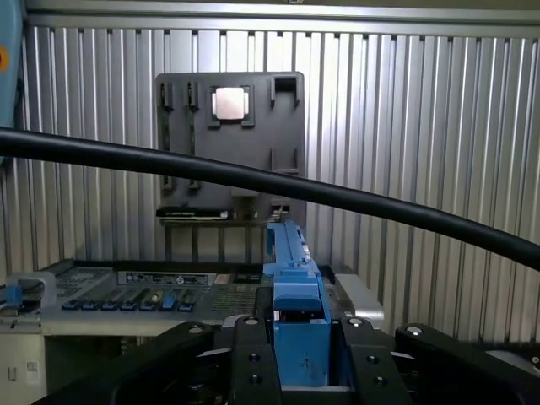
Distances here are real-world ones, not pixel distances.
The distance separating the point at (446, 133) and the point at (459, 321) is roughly 11 in.
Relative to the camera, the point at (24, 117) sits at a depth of 18 in.
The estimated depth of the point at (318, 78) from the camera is 18 in.
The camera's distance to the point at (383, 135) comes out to 19 in.
